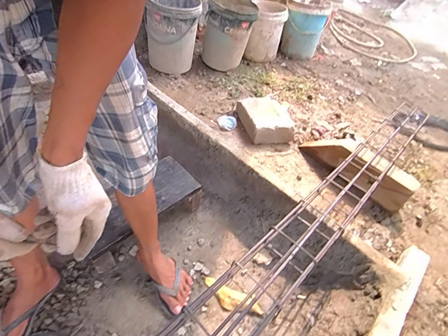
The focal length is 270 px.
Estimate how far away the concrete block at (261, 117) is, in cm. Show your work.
Edge pixels: (240, 121), (293, 121)
Actual size ≈ 26.2 cm
Size in the image = 293 − 240 = 53 px
Depth = focal length × actual size / size in the image = 270 × 26.2 / 53 = 133.5 cm
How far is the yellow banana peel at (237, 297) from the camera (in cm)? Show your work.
Edge pixels: (205, 284), (262, 310)
Actual size ≈ 20.2 cm
Size in the image = √((262 − 205)² + (310 − 284)²) = 63 px
Depth = focal length × actual size / size in the image = 270 × 20.2 / 63 = 86.6 cm
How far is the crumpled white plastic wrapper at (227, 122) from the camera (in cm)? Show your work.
Edge pixels: (216, 122), (237, 122)
Actual size ≈ 10.2 cm
Size in the image = 237 − 216 = 21 px
Depth = focal length × actual size / size in the image = 270 × 10.2 / 21 = 131.1 cm
